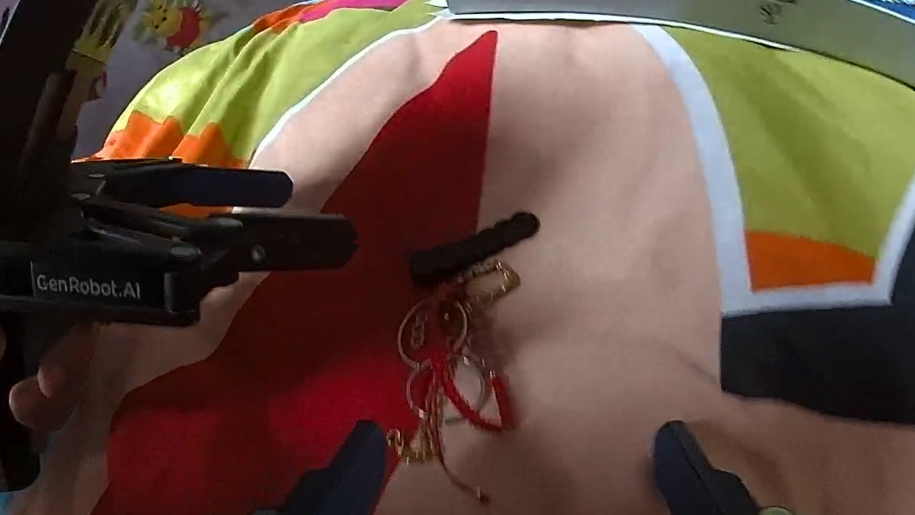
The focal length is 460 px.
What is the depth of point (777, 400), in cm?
12.9
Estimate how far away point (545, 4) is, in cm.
20.0
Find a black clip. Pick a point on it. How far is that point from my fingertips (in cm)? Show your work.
Where the fingertips would meet: pixel (524, 435), depth: about 12.9 cm
Black clip: pixel (475, 250), depth: about 18.9 cm
Forward = object depth - fingertip depth = 18.9 - 12.9 = 6.0 cm
Right of the fingertips: about -2.0 cm
Down from the fingertips: about -6.1 cm
Total distance = sqrt(forward^2 + right^2 + down^2) = sqrt(6.0^2 + (-2.0)^2 + (-6.1)^2) = 8.8 cm
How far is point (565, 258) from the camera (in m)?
0.18
